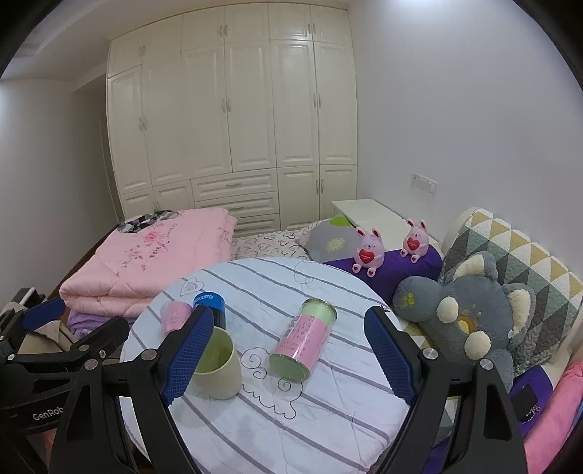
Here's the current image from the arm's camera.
Input: is the camera less than 0.57 m away from the surface at (183, 416)
Return a boolean.
Output: True
Input: The surface at (247, 155) or the surface at (384, 360), which one's closer? Tell me briefly.
Output: Should be the surface at (384, 360).
Input: Which is closest to the camera between the surface at (256, 237) and the surface at (313, 174)? Tell me briefly.
Output: The surface at (256, 237) is closest.
Input: I want to know how far the surface at (315, 217) is from the camera. Tell me briefly.
Output: I'd estimate 2.26 m.
Input: Estimate the camera's range to the surface at (254, 124). Tell me briefly.
Output: 1.74 m or so.
Input: Can you estimate how far the surface at (313, 174) is from the surface at (247, 155)? Tell me briefly.
Output: Around 0.65 m.
Input: What's the straight distance from the surface at (315, 217) over to the surface at (384, 360)? Tell me briefly.
Output: Best guess: 2.22 m.
